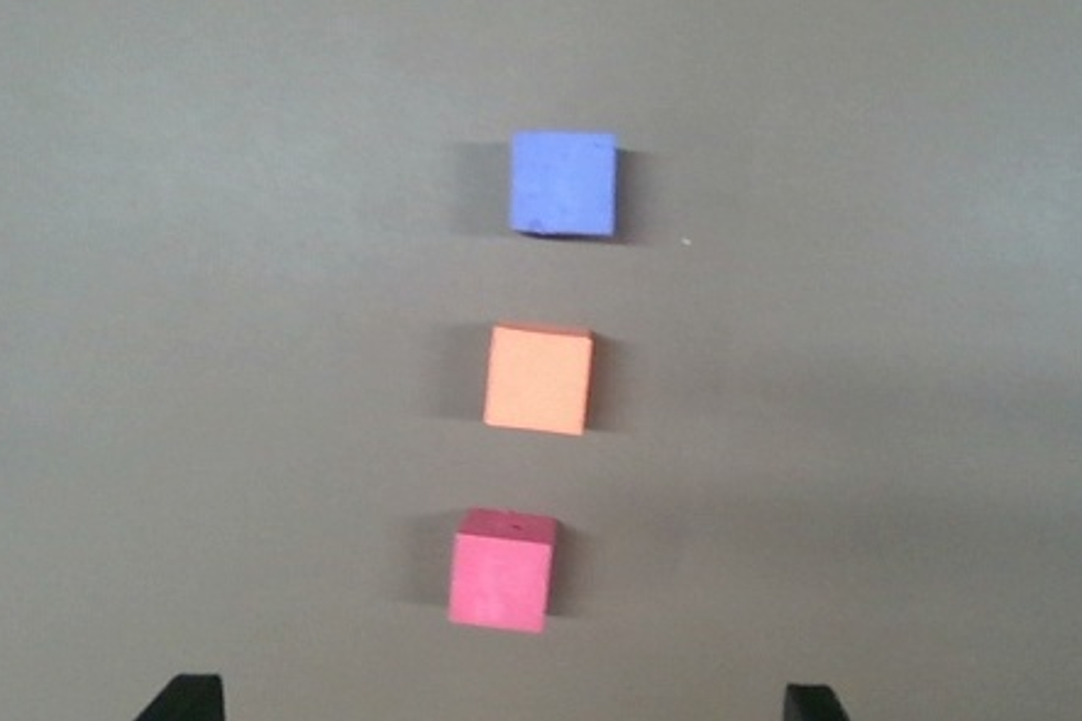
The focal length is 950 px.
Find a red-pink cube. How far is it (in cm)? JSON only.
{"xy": [504, 551], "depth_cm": 59.9}
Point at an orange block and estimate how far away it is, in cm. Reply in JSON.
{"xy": [538, 370], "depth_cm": 57.4}
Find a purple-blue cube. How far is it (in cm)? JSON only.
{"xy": [565, 172], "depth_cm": 56.6}
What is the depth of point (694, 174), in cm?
62.2
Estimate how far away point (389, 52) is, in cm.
61.7
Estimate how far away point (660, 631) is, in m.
0.662
